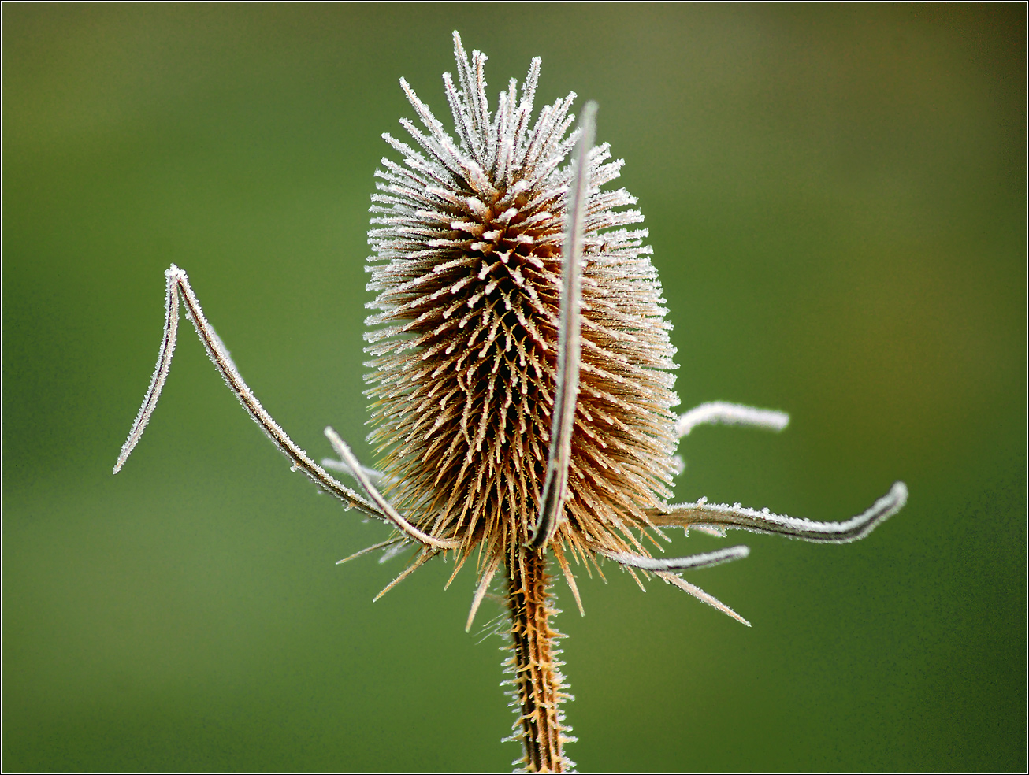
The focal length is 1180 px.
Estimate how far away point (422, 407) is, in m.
0.158
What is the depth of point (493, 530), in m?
0.160
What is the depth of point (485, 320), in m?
0.154
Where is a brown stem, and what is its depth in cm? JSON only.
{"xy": [536, 664], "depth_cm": 15.6}
